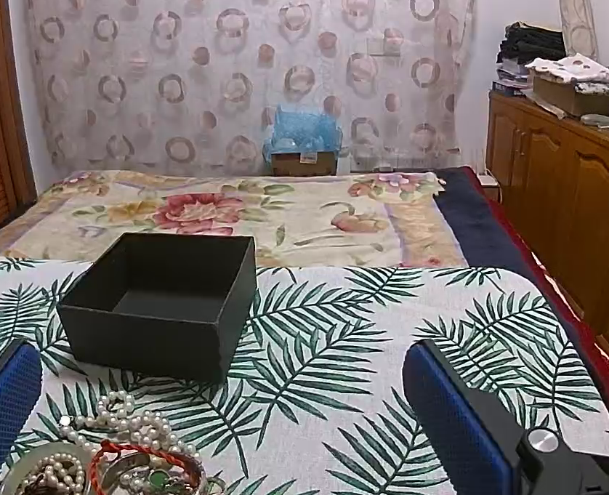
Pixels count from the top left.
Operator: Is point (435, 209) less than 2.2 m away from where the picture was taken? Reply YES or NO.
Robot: YES
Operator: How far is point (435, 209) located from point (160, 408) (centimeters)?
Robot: 117.6 cm
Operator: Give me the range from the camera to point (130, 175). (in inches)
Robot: 60.7 in
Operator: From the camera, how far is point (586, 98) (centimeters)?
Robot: 139.7 cm
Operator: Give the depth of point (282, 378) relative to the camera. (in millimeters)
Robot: 322 mm
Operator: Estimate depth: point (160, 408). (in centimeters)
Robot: 28.8 cm
